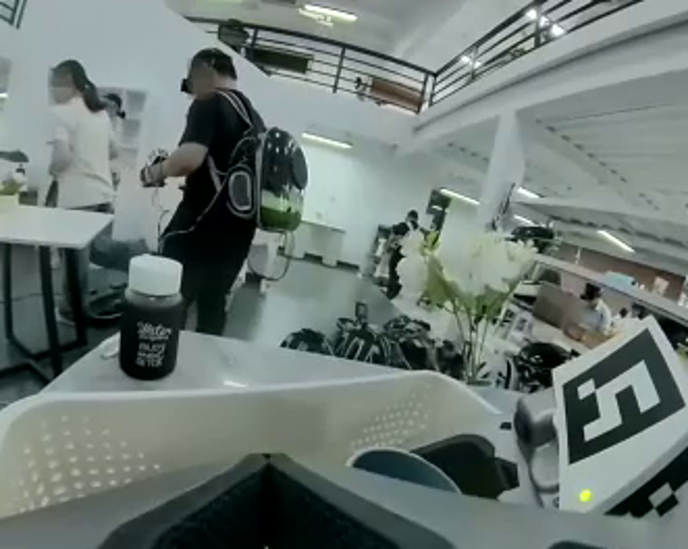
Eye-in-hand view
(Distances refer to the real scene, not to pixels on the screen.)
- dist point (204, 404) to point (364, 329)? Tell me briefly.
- That's roughly 176.4 centimetres.
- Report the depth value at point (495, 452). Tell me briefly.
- Looks like 17.8 centimetres.
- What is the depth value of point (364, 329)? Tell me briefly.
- It's 190.1 centimetres away.
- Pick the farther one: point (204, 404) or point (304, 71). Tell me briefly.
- Point (304, 71) is the farther one.
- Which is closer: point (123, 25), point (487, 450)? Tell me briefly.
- Point (487, 450) is in front.
